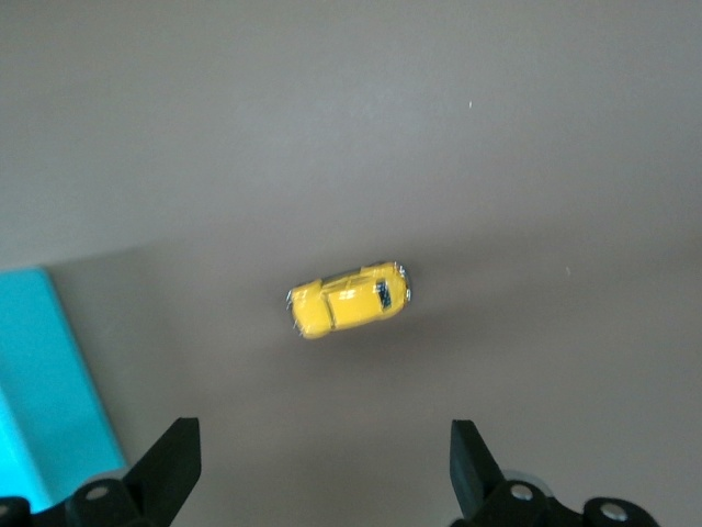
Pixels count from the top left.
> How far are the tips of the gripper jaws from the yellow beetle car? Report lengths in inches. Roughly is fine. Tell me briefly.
8 in from the fingertips.
